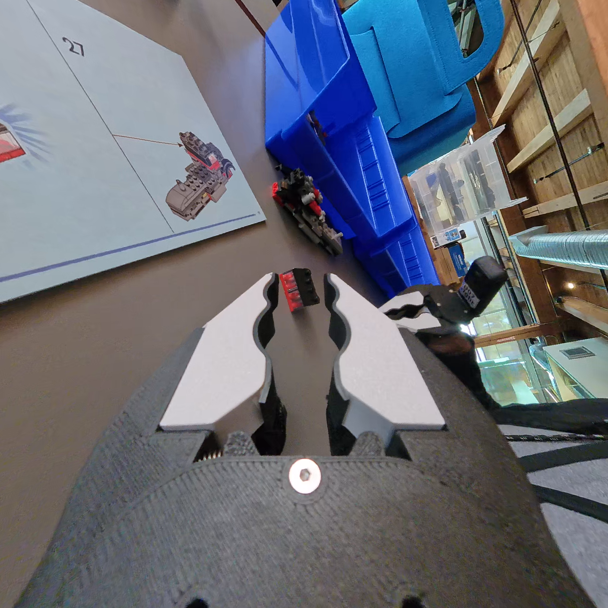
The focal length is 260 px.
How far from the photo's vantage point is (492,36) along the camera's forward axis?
0.435 m

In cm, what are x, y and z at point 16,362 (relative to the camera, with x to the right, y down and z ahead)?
(-8.4, 1.7, 7.4)

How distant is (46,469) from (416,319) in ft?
1.267

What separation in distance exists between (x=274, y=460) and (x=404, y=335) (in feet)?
0.198

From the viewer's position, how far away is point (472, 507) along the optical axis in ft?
0.151

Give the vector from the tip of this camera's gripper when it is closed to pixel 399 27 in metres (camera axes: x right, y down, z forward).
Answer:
(0.182, -0.512, 0.335)

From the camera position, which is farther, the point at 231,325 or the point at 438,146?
the point at 438,146

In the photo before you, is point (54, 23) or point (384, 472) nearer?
point (384, 472)

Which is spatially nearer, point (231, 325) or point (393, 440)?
point (393, 440)

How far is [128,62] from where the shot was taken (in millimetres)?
141

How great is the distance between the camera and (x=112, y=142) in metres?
0.119

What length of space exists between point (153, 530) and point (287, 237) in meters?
0.225

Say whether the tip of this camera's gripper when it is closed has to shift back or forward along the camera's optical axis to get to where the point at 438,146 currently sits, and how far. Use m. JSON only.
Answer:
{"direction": "forward", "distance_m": 0.424}

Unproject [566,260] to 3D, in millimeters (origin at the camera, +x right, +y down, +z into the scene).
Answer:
(3750, -616, 3637)

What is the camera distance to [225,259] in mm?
162

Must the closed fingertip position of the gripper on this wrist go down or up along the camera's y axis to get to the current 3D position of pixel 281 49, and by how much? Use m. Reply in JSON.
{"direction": "up", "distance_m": 0.297}

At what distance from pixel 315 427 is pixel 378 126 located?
50.1cm

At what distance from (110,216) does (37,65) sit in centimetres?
6.4

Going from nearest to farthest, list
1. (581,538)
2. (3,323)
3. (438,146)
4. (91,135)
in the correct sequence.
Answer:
(3,323) → (91,135) → (581,538) → (438,146)

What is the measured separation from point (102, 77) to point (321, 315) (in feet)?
0.704

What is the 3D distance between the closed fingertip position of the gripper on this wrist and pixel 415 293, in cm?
30.9

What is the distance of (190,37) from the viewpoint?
20.5 cm

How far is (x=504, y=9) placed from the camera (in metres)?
4.284

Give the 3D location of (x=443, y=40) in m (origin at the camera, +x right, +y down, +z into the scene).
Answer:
(0.257, -0.485, 0.470)

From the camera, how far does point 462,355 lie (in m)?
0.422

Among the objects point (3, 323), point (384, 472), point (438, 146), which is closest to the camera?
point (384, 472)

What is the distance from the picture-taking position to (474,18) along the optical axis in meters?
4.995
